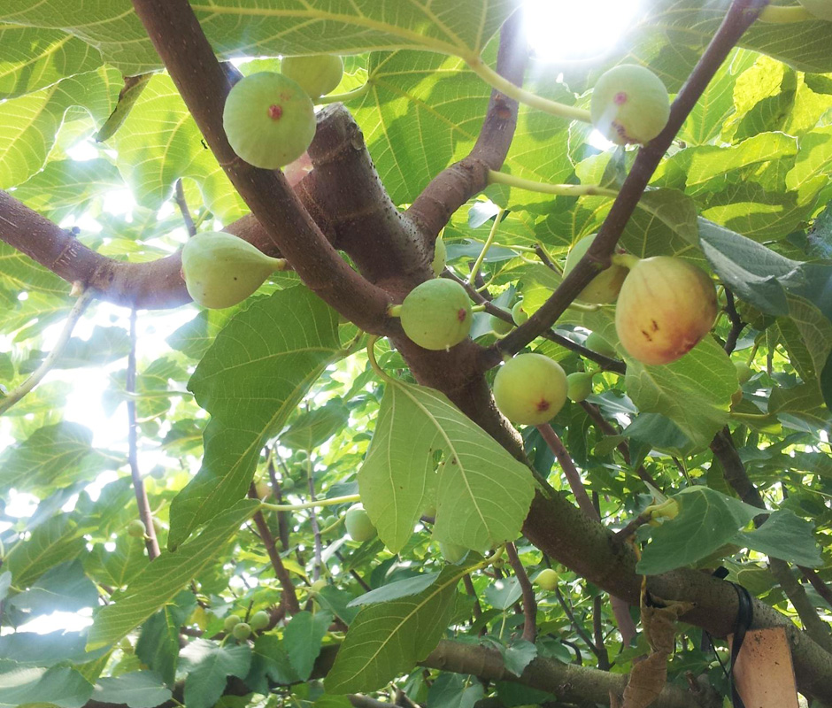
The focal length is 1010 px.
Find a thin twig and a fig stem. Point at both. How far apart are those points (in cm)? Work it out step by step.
Thin twig: at (135, 452), depth ≈ 106.4 cm
Fig stem: at (550, 187), depth ≈ 49.9 cm
Difference across the image ≈ 40.8 cm
Depth difference = 106.4 − 49.9 = 56.5 cm
Total distance = √(difference across the image² + depth difference²) = √(40.8² + 56.5²) = 69.7 cm
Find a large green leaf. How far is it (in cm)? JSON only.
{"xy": [251, 395], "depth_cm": 59.0}
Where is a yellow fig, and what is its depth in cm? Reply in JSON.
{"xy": [664, 309], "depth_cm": 44.0}
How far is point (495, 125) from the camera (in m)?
0.591
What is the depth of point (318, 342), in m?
0.596
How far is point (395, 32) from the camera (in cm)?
46.8
